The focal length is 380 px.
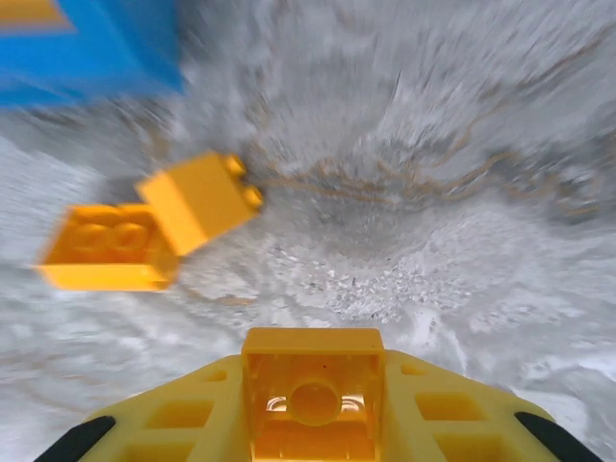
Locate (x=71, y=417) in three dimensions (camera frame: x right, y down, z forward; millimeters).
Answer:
(-123, 96, 192)

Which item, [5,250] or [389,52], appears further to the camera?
[5,250]

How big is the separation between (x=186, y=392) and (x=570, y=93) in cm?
17.6

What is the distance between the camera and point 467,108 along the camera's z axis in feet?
0.513

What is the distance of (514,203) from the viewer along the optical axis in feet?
0.520

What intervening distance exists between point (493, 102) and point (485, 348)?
0.107 meters

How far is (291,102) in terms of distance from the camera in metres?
0.164

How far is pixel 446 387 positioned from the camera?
7.2cm

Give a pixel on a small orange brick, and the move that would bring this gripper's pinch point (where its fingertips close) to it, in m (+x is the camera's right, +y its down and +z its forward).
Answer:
(310,395), offset (-0.001, 0.001, -0.009)

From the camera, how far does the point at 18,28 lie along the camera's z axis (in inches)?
4.47

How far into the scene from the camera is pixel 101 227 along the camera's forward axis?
155mm

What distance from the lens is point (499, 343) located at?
16.5 cm

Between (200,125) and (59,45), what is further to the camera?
(200,125)

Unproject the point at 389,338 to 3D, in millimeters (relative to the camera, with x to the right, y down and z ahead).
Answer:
(36, 48, 170)

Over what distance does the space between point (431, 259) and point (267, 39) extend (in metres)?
0.119

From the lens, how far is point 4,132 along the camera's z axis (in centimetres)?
17.9

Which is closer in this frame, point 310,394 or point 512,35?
point 310,394
